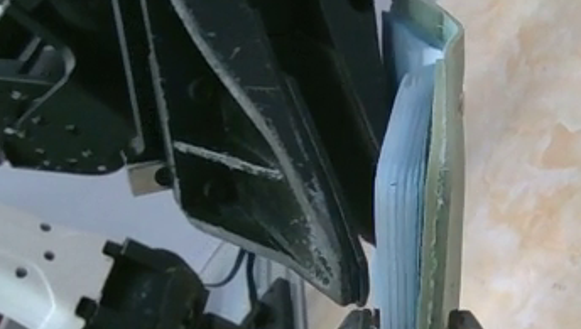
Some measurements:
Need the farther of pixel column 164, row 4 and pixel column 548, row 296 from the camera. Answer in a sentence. The farther one is pixel column 548, row 296.
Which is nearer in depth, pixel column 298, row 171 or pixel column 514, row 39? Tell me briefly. Closer: pixel column 298, row 171
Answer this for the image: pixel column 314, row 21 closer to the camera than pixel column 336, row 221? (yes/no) No
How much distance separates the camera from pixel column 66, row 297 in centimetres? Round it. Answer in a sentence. The depth is 50 centimetres.
